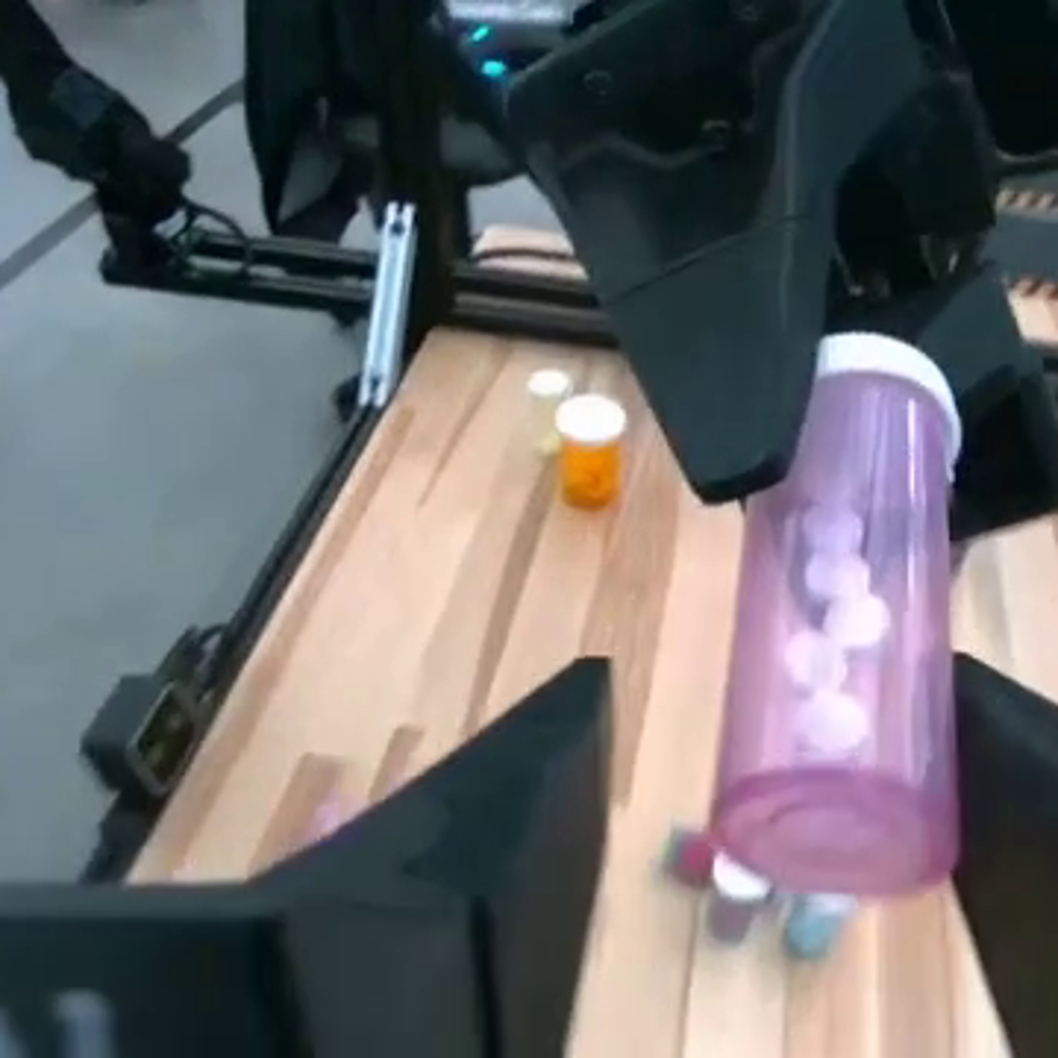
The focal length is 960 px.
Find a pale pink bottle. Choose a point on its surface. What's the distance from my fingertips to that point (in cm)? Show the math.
Where the fingertips would meet: pixel (767, 698), depth ≈ 10.9 cm
Pale pink bottle: pixel (833, 797), depth ≈ 8.7 cm
Forward = object depth - fingertip depth = 8.7 - 10.9 = -2.2 cm
Right of the fingertips ≈ 0.4 cm
Down from the fingertips ≈ 0.5 cm
Straight-line distance = √(forward² + right² + down²) = √((-2.2)² + 0.4² + 0.5²) = 2.3 cm
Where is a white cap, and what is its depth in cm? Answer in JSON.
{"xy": [859, 351], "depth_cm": 12.2}
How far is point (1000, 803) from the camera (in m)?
0.08
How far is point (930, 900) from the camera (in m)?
0.48
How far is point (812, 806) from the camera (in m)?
0.09
